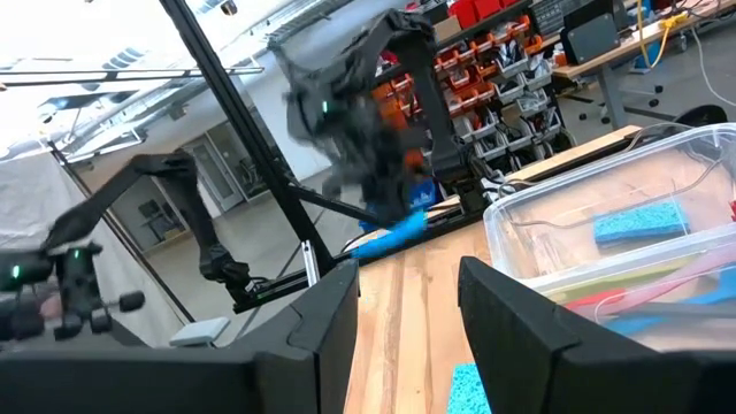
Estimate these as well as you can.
How far away is the blue sponge at pixel (652, 220) from the hand's fingertips? Use a full sentence.
Answer:
From the end effector fingertips to the blue sponge at pixel (652, 220) it is 43.2 cm.
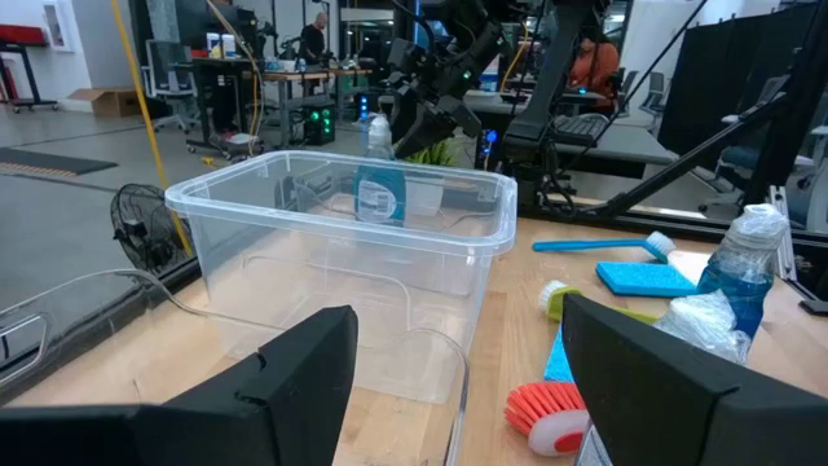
How far away is the bottle at pixel (738, 273) from the hand's fingertips? Use a full sentence.
Answer:
From the end effector fingertips to the bottle at pixel (738, 273) it is 29.8 cm.
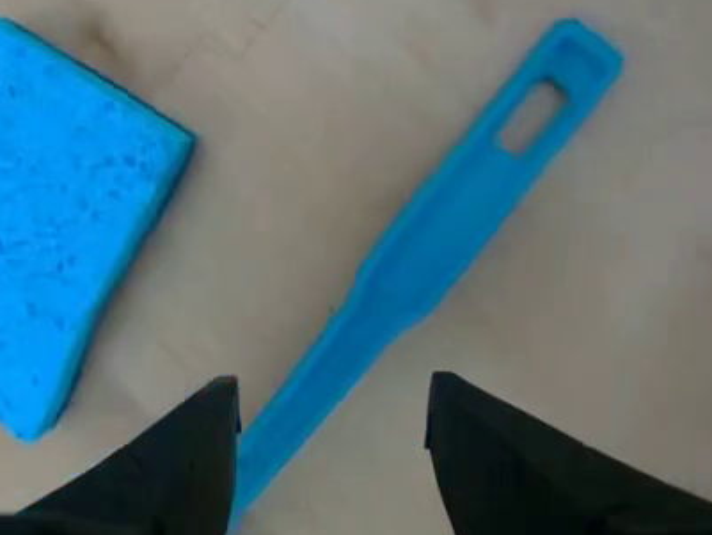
How far away is the blue sponge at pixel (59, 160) from the hand's fingertips? Use a full sentence.
Answer:
From the end effector fingertips to the blue sponge it is 9.6 cm.
